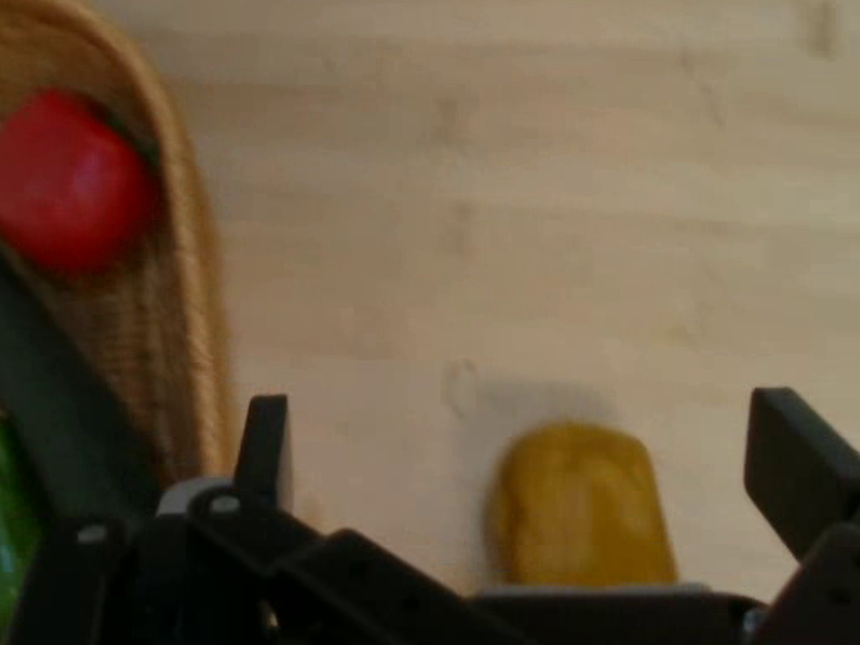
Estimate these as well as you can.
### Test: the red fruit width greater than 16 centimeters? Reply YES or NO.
NO.

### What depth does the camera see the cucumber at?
~36.2 centimeters.

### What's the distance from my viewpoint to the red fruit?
~40.0 centimeters.

